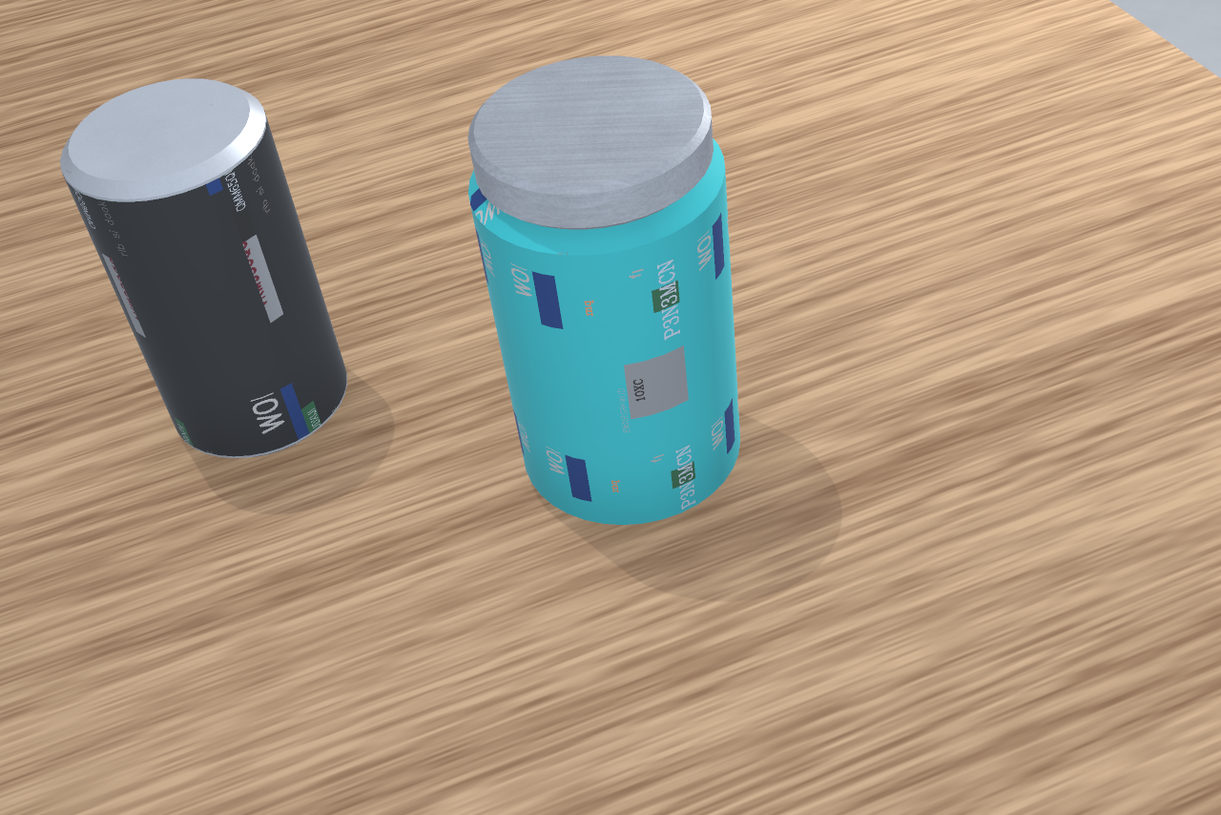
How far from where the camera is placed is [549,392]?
1.422ft

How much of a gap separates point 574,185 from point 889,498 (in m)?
0.164

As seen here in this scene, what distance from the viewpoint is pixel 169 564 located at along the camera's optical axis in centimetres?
48.3

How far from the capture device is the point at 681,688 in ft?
1.399

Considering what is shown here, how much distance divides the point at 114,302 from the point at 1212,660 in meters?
0.437

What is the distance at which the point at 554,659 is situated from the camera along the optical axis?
0.439 m

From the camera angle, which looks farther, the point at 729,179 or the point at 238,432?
the point at 729,179

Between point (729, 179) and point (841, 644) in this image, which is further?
point (729, 179)

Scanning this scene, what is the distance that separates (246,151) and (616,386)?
13.9 centimetres

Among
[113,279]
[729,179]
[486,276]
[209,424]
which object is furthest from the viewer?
[729,179]

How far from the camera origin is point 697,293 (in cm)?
41.4

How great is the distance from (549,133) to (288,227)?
0.390 feet

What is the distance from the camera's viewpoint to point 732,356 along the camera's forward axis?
452 mm

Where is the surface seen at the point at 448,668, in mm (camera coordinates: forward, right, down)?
(440, -50, 81)

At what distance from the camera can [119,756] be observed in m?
0.430

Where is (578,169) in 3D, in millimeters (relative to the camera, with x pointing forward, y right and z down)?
(384, -9, -64)

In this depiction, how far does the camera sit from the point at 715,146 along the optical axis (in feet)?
1.372

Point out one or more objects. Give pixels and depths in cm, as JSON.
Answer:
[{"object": "jar", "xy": [610, 283], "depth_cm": 39.7}]
